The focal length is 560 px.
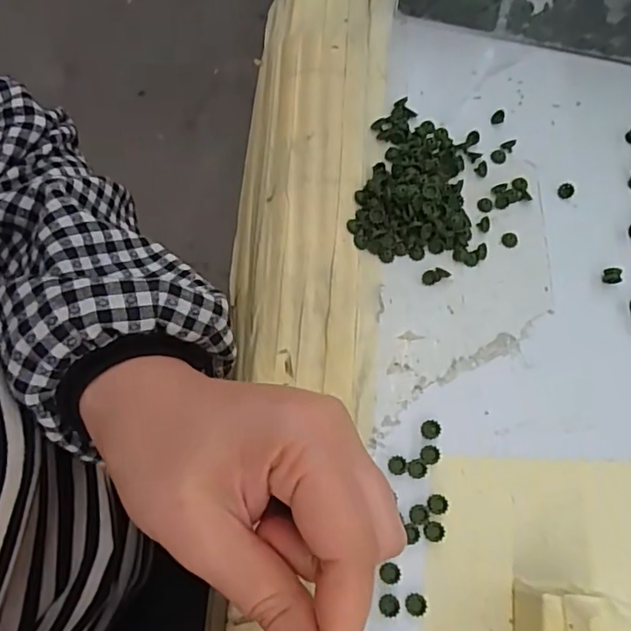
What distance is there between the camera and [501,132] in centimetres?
32.6

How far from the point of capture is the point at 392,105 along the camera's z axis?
0.328 metres

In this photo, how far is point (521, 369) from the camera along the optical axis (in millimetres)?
281

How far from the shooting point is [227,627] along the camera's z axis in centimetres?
23.8

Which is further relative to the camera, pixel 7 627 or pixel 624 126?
pixel 624 126

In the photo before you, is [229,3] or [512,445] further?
[229,3]

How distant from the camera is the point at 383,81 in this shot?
33.5 centimetres

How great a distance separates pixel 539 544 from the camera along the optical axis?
25.5cm

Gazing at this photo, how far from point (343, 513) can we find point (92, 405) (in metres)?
0.098

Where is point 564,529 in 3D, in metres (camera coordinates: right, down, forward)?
(0.113, 0.097, 0.257)

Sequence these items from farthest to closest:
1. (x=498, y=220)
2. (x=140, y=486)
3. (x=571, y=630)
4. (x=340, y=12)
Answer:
1. (x=340, y=12)
2. (x=498, y=220)
3. (x=571, y=630)
4. (x=140, y=486)

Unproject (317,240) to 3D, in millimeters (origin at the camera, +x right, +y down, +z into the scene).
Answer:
(1, -39, 294)

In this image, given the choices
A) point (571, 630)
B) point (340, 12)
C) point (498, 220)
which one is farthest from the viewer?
point (340, 12)

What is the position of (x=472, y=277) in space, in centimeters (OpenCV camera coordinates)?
(8.1, -1.9, 29.6)

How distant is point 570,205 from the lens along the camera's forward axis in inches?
12.28

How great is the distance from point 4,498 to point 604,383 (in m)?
0.268

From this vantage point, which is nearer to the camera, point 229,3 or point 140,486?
point 140,486

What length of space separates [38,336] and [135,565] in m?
0.225

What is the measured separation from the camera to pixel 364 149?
0.316 metres

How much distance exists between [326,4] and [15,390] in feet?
0.938

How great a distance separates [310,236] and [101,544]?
0.203 m

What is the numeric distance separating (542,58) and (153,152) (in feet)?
3.364

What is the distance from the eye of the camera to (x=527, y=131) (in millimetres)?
327
